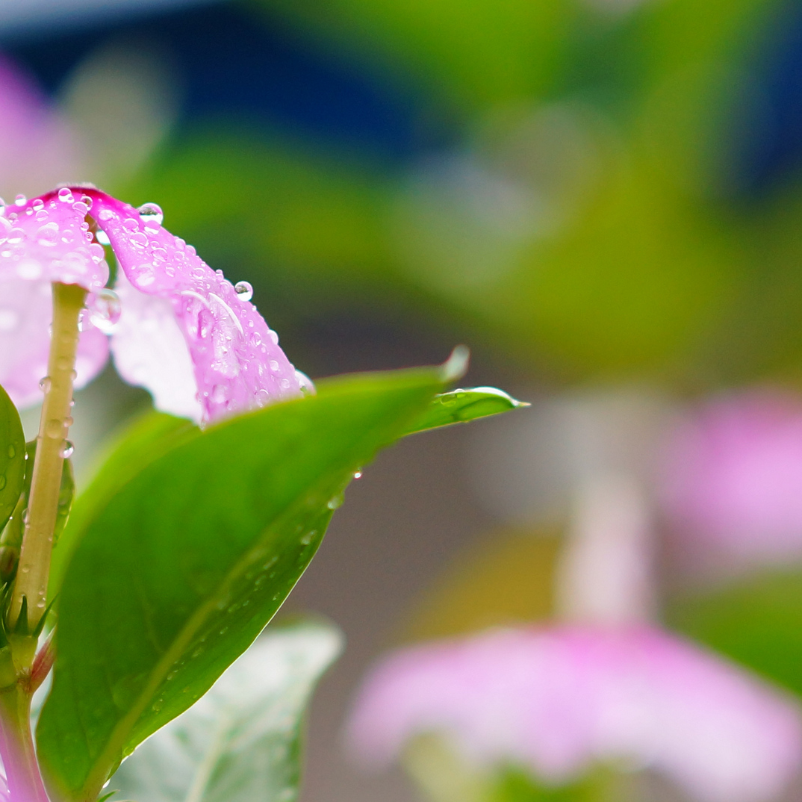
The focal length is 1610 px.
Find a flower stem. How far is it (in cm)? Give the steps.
Location: (48, 458)
Edges: (28, 630), (72, 286)
Size in the image = sqrt((72 - 28)**2 + (630 - 286)**2) = 347 px
Actual size ~ 2.6 cm
Distance = focal length * actual size / size in the image = 1610 * 2.6 / 347 = 12.1 cm
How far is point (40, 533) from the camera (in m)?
0.12
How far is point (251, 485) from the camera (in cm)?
10.7
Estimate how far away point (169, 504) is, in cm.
10.9
